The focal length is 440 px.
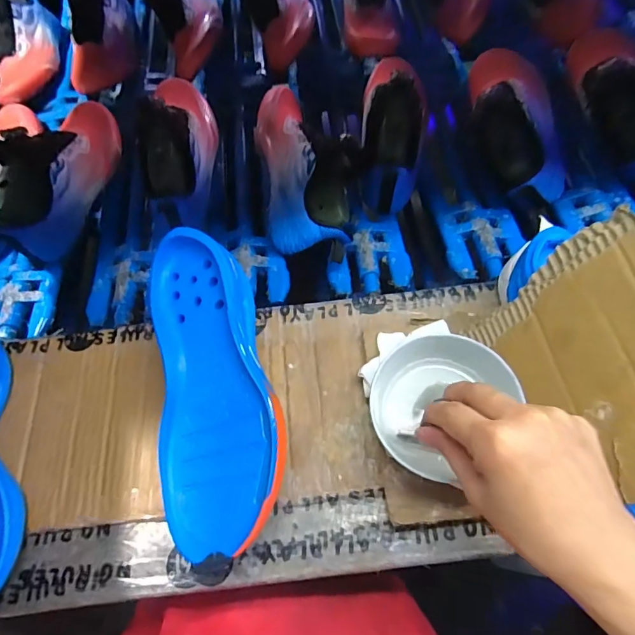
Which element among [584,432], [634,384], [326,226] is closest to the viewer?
[584,432]

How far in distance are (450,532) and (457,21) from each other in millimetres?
697

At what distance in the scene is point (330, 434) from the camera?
38.1 cm

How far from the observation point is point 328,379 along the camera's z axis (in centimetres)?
40.4

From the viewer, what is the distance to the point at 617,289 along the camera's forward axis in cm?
28.8

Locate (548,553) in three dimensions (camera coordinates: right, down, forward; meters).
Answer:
(0.112, 0.114, 0.213)

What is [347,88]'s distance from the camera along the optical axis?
635 millimetres

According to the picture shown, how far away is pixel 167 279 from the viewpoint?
15.22 inches

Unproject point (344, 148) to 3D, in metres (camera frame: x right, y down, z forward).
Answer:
(0.031, -0.193, 0.502)

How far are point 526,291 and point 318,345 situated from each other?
186mm

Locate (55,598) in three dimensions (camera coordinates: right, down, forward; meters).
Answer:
(-0.206, 0.221, 0.345)

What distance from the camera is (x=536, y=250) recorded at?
1.168 feet

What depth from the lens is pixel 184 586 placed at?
34.2cm

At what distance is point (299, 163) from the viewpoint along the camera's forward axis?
1.633 ft

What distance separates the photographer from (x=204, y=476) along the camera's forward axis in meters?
0.334

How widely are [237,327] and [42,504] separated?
0.228 m

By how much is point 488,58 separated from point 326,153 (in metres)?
0.322

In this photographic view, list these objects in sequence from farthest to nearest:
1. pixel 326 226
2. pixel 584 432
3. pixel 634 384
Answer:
pixel 326 226, pixel 634 384, pixel 584 432

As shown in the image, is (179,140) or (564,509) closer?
(564,509)

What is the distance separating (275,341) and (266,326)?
0.018 m

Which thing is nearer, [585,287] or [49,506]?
[585,287]

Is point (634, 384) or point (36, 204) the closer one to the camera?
point (634, 384)

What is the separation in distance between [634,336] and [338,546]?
0.852 ft
